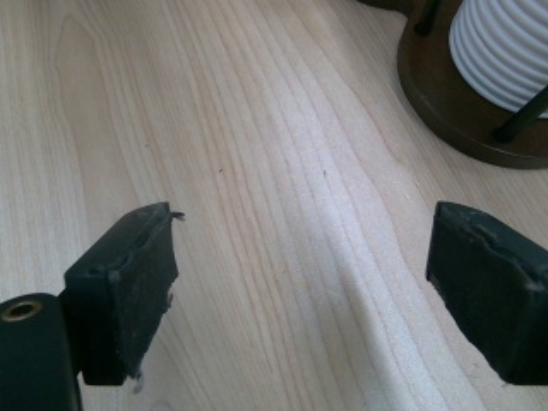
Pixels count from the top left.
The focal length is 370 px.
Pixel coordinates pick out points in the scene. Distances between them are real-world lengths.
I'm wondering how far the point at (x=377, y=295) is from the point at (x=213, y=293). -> 6.6 cm
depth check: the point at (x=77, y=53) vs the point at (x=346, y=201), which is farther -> the point at (x=77, y=53)
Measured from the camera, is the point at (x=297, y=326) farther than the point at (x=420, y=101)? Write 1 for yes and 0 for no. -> 0
